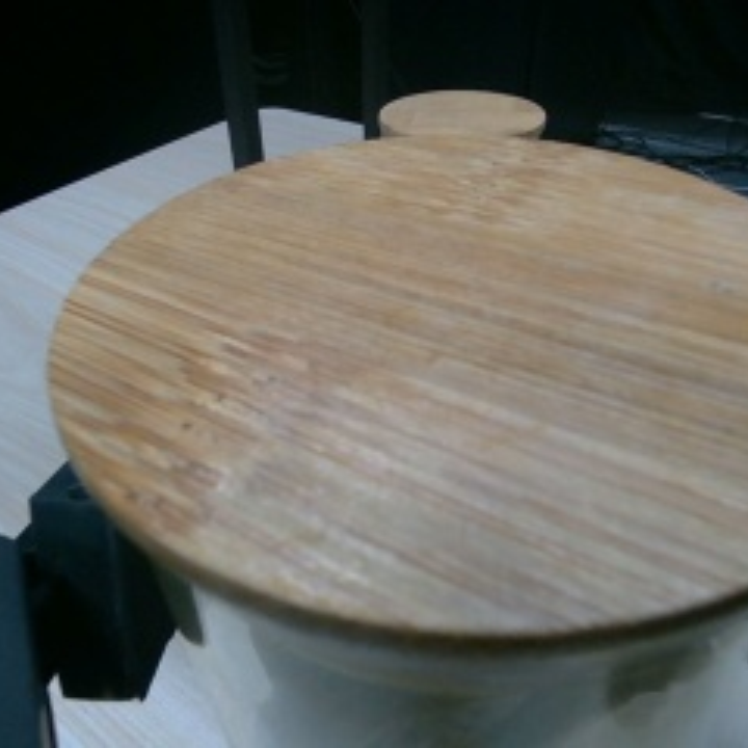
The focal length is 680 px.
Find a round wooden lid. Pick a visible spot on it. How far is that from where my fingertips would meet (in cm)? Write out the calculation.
Where the fingertips would meet: pixel (432, 412), depth: about 11.2 cm
Round wooden lid: pixel (437, 113), depth: about 27.0 cm
Forward = object depth - fingertip depth = 27.0 - 11.2 = 15.8 cm
Right of the fingertips: about 1.5 cm
Down from the fingertips: about -11.0 cm
Total distance = sqrt(forward^2 + right^2 + down^2) = sqrt(15.8^2 + 1.5^2 + (-11.0)^2) = 19.3 cm
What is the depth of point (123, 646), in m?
0.079
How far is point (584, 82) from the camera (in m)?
1.905
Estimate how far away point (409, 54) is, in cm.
162.9
